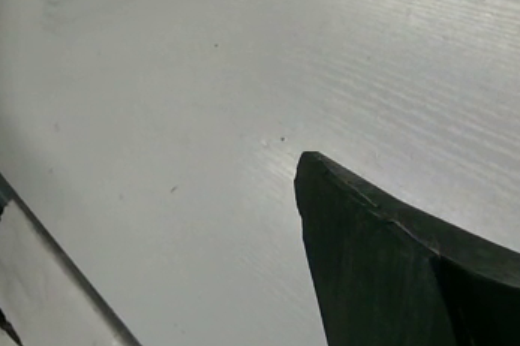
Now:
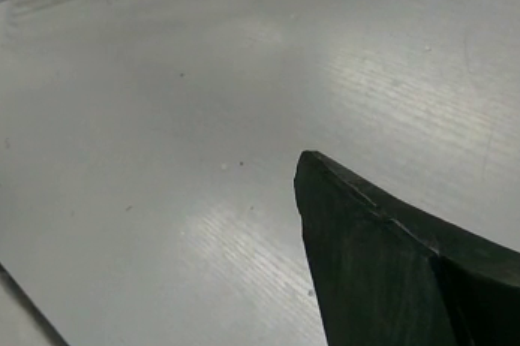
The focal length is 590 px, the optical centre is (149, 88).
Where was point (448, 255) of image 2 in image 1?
on the gripper
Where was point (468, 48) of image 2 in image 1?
out of view
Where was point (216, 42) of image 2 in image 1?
[249, 7]
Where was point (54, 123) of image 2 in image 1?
[97, 103]
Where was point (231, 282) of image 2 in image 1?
[278, 265]
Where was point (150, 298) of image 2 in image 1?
[199, 282]
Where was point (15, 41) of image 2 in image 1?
[55, 20]
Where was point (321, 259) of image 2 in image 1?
on the gripper
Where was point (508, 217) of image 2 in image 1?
out of view
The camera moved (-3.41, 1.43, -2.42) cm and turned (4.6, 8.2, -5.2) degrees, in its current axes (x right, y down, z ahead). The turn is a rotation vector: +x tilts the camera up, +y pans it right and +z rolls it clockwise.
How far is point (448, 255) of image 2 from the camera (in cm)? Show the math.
In image 1: it moves with the camera, so can't triangulate
Depth ≈ 8.0 cm
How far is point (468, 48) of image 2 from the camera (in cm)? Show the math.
In image 1: out of view, so can't triangulate
Depth ≈ 30.2 cm
